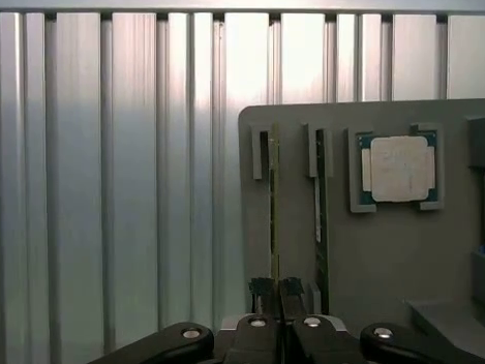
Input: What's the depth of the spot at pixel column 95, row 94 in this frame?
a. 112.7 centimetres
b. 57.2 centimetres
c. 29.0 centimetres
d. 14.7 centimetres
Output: c. 29.0 centimetres
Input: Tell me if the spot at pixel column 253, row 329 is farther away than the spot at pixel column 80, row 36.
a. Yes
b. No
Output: b. No
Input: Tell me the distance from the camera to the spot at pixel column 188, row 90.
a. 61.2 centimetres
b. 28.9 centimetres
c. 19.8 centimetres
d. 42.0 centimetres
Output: b. 28.9 centimetres
